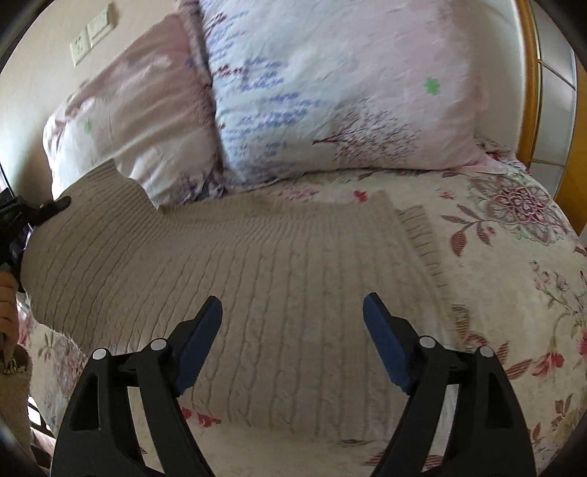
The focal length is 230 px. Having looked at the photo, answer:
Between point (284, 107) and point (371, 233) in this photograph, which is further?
point (284, 107)

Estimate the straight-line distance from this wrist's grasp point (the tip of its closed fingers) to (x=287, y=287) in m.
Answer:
0.061

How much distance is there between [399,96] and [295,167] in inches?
6.78

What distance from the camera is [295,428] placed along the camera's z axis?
106 mm

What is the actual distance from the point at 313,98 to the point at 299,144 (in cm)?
6.5

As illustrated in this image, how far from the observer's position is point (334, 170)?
1.058ft

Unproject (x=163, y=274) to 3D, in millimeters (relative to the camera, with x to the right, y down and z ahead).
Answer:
(-142, 39, 216)

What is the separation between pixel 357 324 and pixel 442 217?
0.164 metres

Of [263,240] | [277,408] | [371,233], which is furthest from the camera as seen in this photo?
[263,240]

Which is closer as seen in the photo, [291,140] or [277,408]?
[277,408]

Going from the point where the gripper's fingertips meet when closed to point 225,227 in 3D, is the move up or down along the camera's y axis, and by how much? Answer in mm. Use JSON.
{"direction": "up", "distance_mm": 50}

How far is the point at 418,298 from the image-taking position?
0.469 ft

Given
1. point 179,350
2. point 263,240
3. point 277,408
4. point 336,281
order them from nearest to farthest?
point 179,350, point 277,408, point 336,281, point 263,240

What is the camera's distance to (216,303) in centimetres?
10.6

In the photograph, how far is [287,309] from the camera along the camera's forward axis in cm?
17.5

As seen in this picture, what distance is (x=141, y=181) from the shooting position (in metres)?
0.291

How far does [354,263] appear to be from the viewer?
19.1cm

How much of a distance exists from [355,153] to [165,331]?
0.973 ft

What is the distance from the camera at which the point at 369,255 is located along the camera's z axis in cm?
19.3

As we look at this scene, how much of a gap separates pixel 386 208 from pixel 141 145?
35.6cm

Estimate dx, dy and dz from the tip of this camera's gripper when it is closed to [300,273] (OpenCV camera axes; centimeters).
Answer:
(0.5, -0.6, 6.8)

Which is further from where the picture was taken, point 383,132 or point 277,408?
point 383,132

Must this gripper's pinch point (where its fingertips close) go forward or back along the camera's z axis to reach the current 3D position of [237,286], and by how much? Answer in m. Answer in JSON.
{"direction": "forward", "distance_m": 0.070}

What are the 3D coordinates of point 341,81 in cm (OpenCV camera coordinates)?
(5.7, -18.3, 21.4)

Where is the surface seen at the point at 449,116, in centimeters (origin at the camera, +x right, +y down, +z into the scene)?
(20.2, -15.8, 20.8)

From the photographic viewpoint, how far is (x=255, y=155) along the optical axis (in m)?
0.293

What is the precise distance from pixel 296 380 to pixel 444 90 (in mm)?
343
